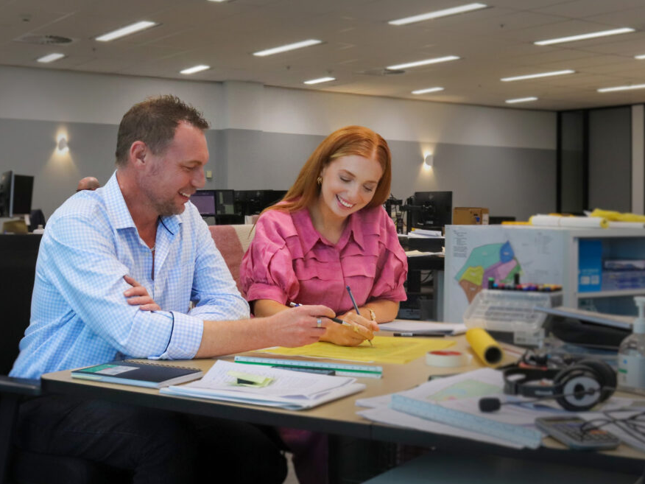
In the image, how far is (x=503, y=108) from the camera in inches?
605

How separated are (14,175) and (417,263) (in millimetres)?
4712

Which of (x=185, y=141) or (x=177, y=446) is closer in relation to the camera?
(x=177, y=446)

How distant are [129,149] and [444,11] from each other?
6543 mm

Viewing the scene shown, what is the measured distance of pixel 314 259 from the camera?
7.27ft

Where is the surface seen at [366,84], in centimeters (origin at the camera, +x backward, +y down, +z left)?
(-1242, -242, -67)

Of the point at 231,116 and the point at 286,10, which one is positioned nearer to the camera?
the point at 286,10

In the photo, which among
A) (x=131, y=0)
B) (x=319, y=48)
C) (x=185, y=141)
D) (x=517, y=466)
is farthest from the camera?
(x=319, y=48)

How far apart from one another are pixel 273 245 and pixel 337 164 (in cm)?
28

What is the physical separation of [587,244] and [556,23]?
7879mm

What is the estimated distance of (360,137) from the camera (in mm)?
2180

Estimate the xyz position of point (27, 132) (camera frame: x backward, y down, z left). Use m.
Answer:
(-10.65, -1.43, 3.86)

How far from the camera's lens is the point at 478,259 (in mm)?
1192

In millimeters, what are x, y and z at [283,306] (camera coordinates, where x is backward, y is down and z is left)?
(-2075, 165, 99)

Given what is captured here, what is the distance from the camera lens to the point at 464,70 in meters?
11.1

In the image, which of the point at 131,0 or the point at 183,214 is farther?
the point at 131,0

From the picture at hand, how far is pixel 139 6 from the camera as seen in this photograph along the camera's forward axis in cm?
766

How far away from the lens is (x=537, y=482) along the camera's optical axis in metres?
1.28

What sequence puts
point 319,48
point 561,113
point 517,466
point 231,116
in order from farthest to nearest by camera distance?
point 561,113, point 231,116, point 319,48, point 517,466

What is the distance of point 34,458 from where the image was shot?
1668mm

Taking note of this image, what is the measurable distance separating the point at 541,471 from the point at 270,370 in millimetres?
487

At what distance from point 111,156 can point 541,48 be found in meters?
5.68

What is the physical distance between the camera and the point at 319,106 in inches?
518
